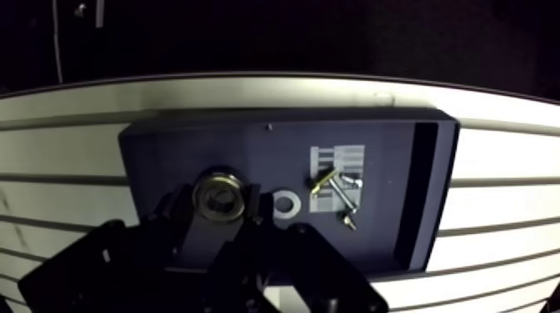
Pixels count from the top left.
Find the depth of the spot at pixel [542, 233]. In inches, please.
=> 10.0 inches
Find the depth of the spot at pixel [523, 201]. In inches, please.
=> 9.2 inches
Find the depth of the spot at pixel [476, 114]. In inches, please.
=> 7.9 inches
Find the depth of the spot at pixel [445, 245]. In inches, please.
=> 9.9 inches
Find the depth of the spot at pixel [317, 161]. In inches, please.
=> 8.2 inches
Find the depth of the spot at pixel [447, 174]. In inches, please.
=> 7.4 inches
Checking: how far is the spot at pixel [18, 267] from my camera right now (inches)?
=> 10.7 inches
